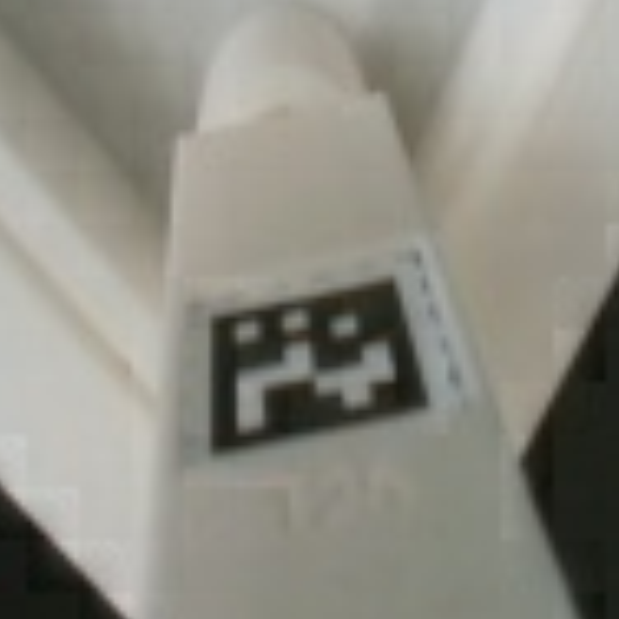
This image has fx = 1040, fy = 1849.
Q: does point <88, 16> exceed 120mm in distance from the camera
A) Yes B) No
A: A
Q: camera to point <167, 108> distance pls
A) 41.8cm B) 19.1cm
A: B
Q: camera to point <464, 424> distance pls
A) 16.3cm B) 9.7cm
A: B
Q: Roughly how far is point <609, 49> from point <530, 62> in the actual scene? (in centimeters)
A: 1.2cm.
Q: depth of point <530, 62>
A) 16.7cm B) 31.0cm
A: A
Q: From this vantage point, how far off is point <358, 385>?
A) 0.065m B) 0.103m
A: B
